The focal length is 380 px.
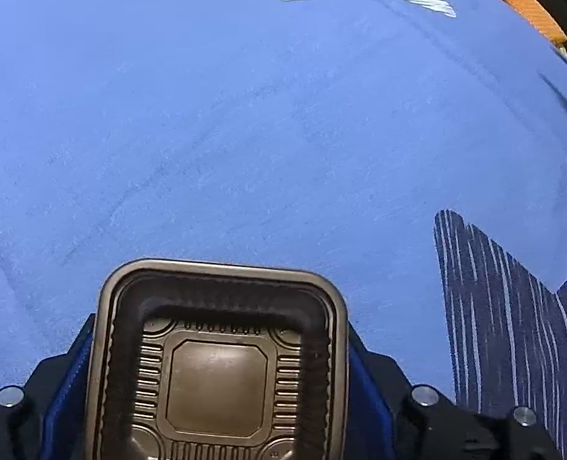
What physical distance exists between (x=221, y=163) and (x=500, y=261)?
13.2 cm

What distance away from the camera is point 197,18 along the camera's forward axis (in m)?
0.182

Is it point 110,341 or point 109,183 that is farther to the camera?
point 109,183

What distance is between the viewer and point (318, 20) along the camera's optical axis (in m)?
0.196

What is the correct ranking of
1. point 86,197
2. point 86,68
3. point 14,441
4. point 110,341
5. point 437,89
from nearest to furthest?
point 14,441, point 110,341, point 86,197, point 86,68, point 437,89

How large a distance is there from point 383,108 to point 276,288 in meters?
0.117

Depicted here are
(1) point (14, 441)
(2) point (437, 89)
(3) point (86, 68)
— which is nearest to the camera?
(1) point (14, 441)

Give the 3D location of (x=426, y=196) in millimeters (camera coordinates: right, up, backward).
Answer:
(64, 14, -159)

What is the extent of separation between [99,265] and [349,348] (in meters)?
0.090

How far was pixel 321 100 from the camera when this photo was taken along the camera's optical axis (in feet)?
0.558

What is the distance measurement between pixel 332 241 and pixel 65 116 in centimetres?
12.8

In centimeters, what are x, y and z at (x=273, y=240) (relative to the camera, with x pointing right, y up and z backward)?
(-0.3, -0.4, -13.9)

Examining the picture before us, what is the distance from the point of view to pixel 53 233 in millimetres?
124

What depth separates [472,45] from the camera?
22.0cm

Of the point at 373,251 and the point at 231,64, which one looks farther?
the point at 231,64

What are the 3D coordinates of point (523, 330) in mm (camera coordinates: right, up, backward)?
(112, -44, -143)

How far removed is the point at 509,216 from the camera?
16.5 cm

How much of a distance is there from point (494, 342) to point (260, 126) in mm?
137

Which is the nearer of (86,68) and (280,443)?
(280,443)

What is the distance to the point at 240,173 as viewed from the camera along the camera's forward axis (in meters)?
0.148

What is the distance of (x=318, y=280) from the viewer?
103mm

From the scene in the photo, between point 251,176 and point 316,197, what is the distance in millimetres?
27

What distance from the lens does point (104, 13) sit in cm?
17.5
